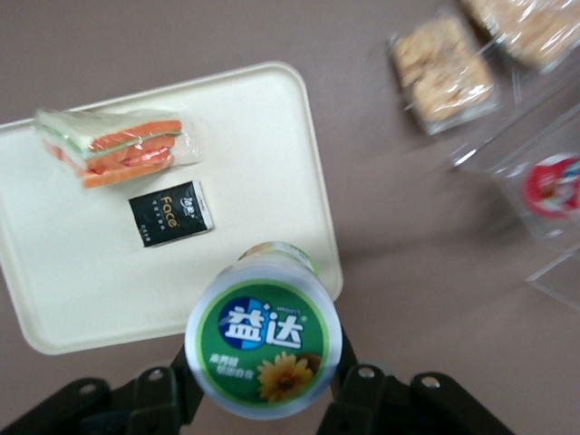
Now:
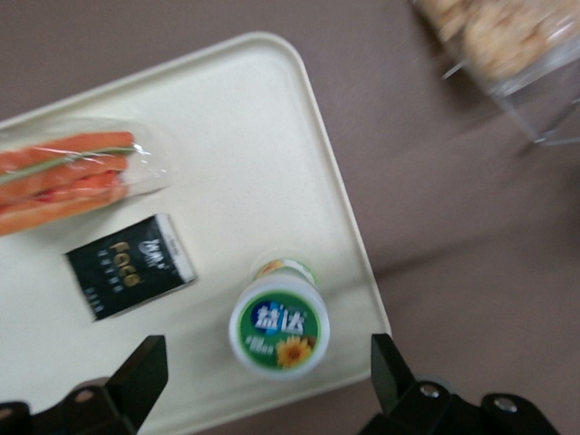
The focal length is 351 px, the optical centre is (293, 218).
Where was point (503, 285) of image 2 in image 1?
[425, 260]
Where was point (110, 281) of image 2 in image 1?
[158, 222]
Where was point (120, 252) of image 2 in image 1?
[166, 203]
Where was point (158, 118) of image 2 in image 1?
[200, 113]
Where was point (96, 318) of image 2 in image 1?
[144, 245]
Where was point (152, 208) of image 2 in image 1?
[189, 176]
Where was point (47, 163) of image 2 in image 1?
[131, 141]
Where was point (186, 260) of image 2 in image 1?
[208, 214]
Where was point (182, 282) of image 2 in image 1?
[205, 228]
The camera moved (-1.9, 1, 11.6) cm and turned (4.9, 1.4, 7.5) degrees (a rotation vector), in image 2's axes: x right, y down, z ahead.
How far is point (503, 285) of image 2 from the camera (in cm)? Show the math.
In image 1: (425, 260)
Lens distortion: small
Without the rotation = (425, 260) rotated by (-4.9, -1.4, -7.5) degrees = (423, 273)
Disparity in x = 423 - 503 = -80 px
Pixels from centre = 423 - 293 = 130 px
Depth = (focal length * move right - pixels from centre * move ahead) / disparity = (351 * (-1.9) - 130 * 11.6) / (-80) = (-666.9 - 1508) / (-80) = -2174.9 / (-80) = 27.2 cm
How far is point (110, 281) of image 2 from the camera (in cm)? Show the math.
In image 1: (158, 222)
Lens distortion: small
Without the rotation = (158, 222) rotated by (-4.9, -1.4, -7.5) degrees = (151, 271)
Disparity in x = 151 - 110 = 41 px
Pixels from centre = 151 - 293 = -142 px
Depth = (focal length * move right - pixels from centre * move ahead) / disparity = (351 * (-1.9) - (-142) * 11.6) / 41 = (-666.9 - (-1647.2)) / 41 = 980.3 / 41 = 23.9 cm
